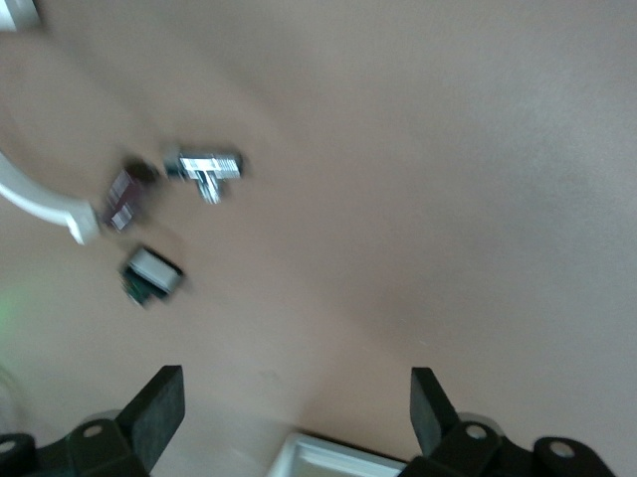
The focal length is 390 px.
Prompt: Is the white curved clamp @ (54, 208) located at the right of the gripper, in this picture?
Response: Nope.

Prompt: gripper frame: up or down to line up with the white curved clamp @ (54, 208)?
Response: up

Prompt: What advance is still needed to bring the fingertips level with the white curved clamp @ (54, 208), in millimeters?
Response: 177

